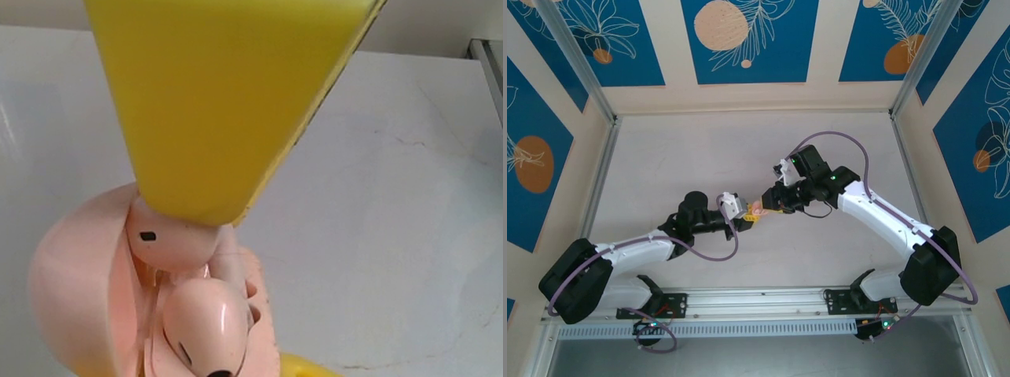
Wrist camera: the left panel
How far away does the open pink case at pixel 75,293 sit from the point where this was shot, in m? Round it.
0.07
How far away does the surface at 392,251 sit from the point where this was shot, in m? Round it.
0.34
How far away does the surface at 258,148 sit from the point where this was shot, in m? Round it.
0.06
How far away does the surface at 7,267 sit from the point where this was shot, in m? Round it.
0.32
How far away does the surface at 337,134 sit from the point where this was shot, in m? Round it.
0.46
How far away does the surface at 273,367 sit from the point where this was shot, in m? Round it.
0.08
